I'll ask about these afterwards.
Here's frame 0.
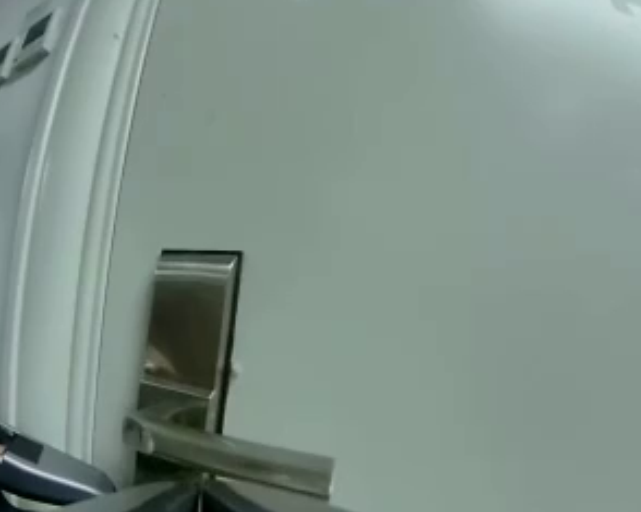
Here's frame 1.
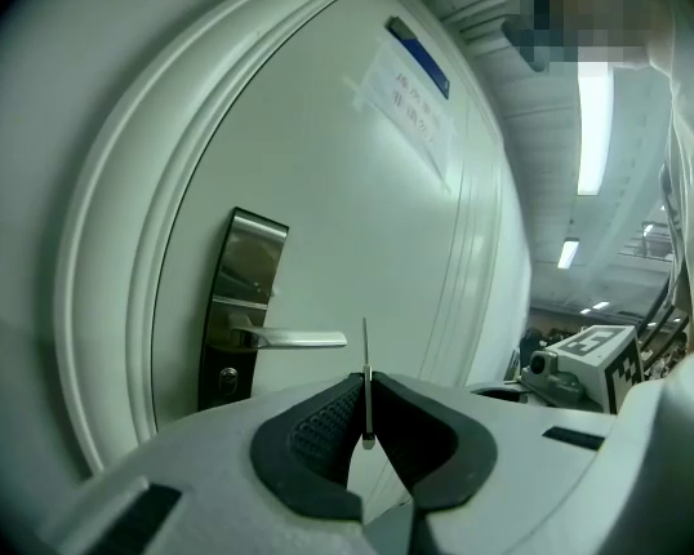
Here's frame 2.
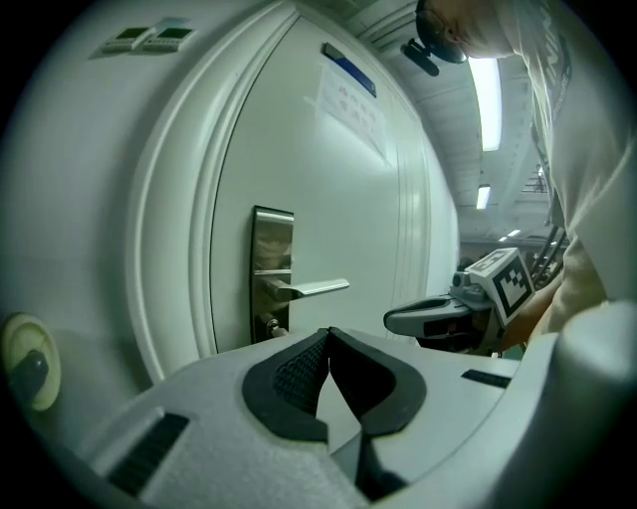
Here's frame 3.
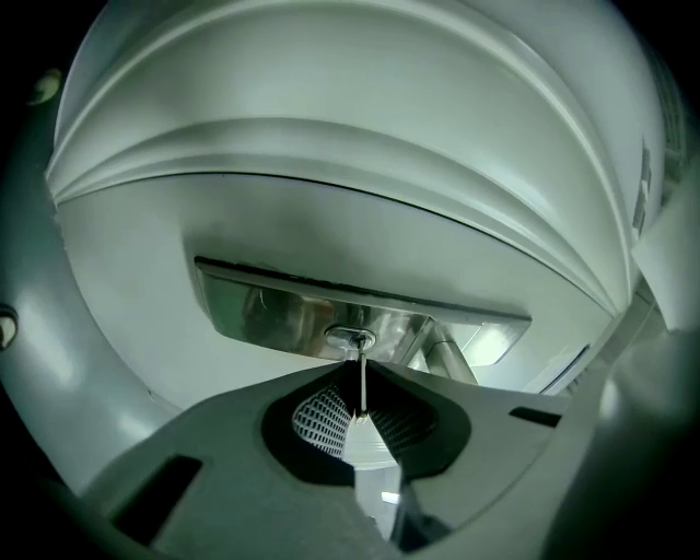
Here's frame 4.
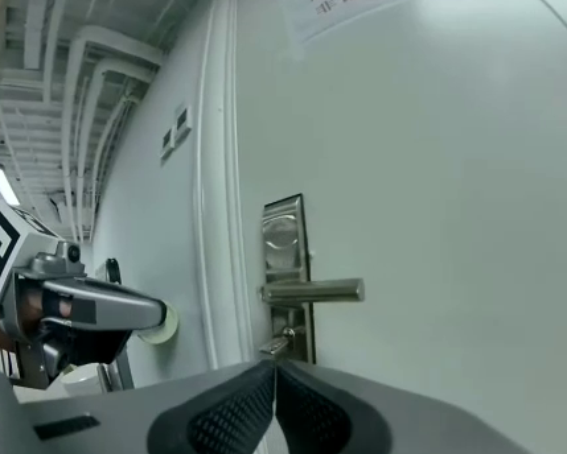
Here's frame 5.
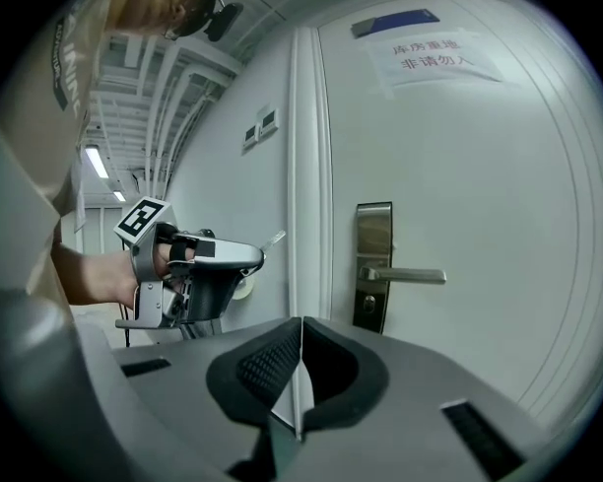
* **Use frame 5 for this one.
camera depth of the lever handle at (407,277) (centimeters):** 19.4
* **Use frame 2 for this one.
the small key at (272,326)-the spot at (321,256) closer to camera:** small key at (272,326)
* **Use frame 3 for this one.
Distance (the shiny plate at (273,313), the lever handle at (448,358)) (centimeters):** 13.0
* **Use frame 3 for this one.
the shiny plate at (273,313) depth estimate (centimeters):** 10.4
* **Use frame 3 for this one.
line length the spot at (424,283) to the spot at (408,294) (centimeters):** 1.3
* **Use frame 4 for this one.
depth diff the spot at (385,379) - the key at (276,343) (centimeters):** -8.6
